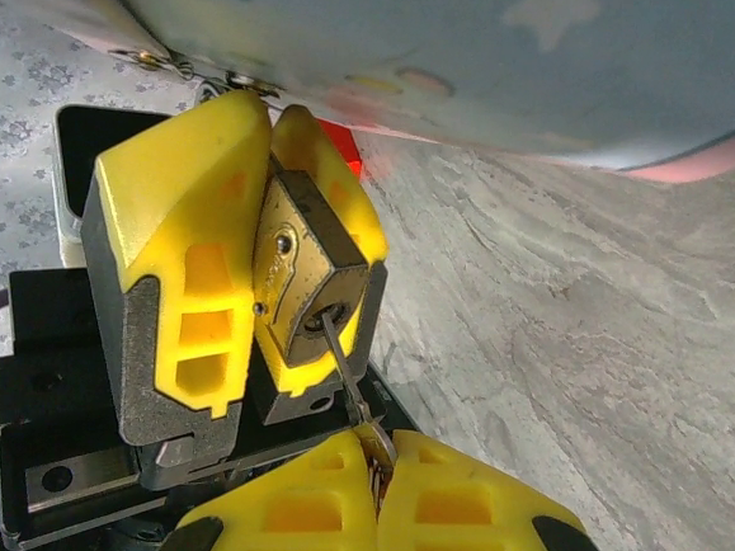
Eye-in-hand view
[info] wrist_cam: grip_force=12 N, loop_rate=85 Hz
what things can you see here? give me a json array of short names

["padlock", "key", "yellow gripper fingers", "grey marbled surface", "pale patterned fabric or bag", "red object"]

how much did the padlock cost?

i can't tell the price from a photo.

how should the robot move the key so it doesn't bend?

gently, keeping it straight

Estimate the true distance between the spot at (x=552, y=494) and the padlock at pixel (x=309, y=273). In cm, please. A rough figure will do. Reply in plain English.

Around 18 centimetres.

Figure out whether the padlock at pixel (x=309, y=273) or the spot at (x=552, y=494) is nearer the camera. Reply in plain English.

The padlock at pixel (x=309, y=273) is closer to the camera.

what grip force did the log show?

12 N

